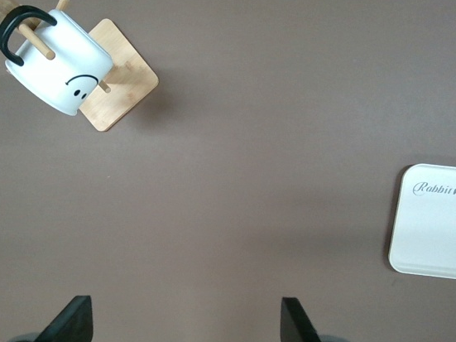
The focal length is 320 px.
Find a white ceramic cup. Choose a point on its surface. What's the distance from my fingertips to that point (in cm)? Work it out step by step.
Where the fingertips would meet: at (187, 314), depth ≈ 16.4 cm
White ceramic cup: at (64, 81), depth ≈ 36.4 cm
Forward = object depth − fingertip depth = 36.4 − 16.4 = 20.0 cm
Right of the fingertips ≈ -15.3 cm
Down from the fingertips ≈ -18.9 cm
Straight-line distance = √(forward² + right² + down²) = √(20.0² + (-15.3)² + (-18.9)²) = 31.5 cm
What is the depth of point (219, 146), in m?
0.644
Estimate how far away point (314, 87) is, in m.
0.621
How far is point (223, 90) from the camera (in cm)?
63.1
